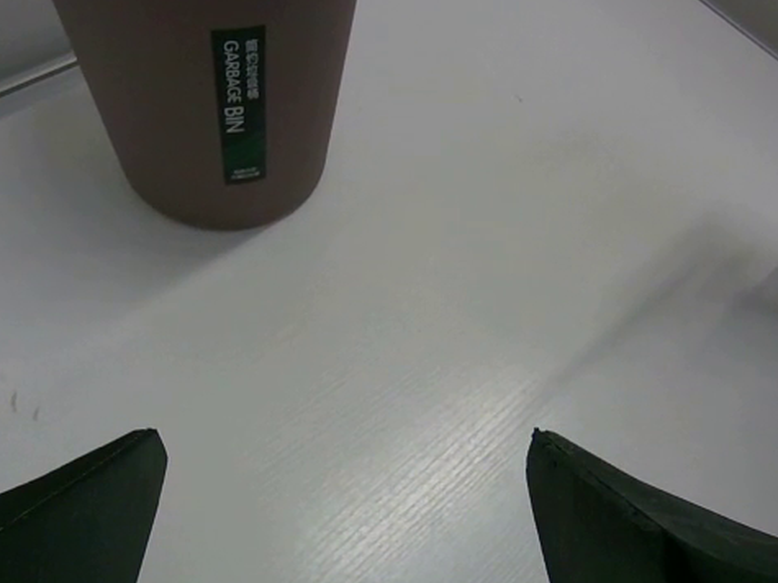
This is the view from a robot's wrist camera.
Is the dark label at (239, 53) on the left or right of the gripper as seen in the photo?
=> Left.
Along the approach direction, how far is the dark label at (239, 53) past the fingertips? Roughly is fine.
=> 0.26 meters.
